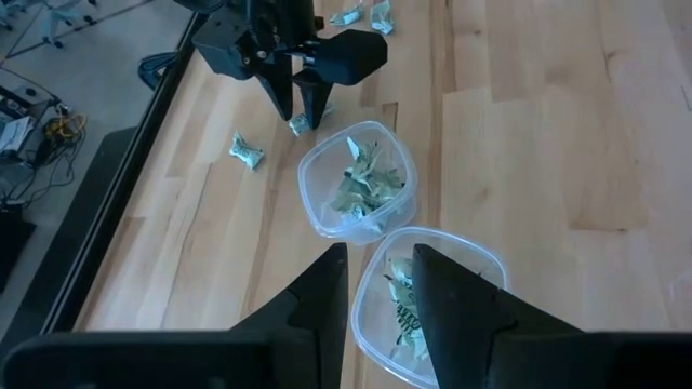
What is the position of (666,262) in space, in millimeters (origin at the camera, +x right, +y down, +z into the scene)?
(194, 39, 212)

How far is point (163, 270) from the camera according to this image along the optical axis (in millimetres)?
376

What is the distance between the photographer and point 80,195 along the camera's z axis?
2.317 m

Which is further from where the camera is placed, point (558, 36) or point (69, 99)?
point (69, 99)

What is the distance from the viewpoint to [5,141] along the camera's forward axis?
2656 mm

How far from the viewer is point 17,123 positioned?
8.948 feet

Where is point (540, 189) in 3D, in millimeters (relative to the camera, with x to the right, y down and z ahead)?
(143, -6, 261)

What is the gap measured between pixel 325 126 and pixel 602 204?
25.6cm

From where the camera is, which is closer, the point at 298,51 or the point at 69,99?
the point at 298,51

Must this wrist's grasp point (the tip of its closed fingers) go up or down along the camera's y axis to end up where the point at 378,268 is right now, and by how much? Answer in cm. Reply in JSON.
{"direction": "down", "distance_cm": 3.8}

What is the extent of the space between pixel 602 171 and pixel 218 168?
376 millimetres

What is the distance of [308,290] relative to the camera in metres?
0.074

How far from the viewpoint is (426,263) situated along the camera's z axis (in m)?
0.091

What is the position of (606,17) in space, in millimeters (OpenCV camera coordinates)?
(225, -158, 303)

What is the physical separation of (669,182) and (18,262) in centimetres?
311.8

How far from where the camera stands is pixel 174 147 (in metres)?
0.472

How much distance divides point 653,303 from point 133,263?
18.60 inches

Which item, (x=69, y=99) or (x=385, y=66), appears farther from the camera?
(x=69, y=99)

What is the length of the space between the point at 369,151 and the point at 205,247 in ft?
0.689

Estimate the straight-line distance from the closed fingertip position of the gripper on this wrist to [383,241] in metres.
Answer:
0.177

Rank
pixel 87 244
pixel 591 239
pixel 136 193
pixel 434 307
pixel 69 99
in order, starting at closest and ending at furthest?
pixel 434 307 → pixel 591 239 → pixel 87 244 → pixel 136 193 → pixel 69 99

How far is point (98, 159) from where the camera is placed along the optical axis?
2.417 m

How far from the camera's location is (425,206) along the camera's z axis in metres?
0.291

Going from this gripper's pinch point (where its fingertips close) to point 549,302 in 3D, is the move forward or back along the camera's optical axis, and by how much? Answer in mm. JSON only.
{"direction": "forward", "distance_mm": 117}

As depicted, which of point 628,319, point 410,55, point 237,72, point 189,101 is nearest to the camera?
point 628,319

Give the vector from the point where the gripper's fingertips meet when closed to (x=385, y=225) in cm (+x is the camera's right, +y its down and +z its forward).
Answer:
(1.8, 0.2, 16.0)

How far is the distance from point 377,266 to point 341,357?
7.79 inches
